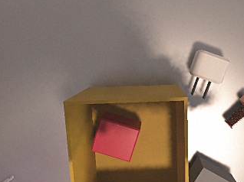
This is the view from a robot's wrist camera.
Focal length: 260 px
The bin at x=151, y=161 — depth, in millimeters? 276 mm.
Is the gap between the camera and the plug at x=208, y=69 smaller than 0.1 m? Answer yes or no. No.
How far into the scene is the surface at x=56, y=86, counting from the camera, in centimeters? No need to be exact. 28 cm.
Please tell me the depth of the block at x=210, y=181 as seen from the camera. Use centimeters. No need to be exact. 24 cm.
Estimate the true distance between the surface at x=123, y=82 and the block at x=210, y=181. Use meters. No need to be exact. 0.13 m.
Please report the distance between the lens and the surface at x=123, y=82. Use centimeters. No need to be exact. 27 cm.
